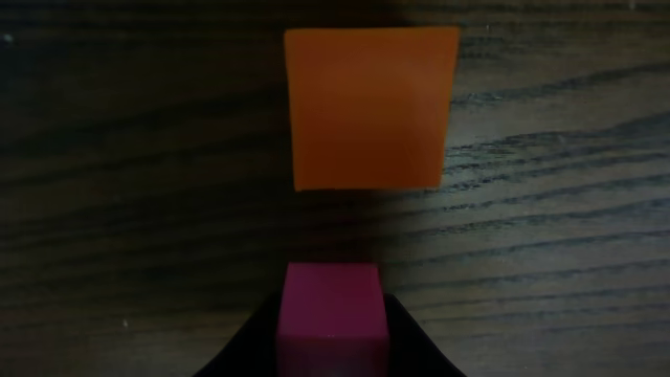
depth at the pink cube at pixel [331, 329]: 7.5 cm
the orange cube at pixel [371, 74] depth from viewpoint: 5.2 cm
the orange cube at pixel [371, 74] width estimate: 2.5 cm
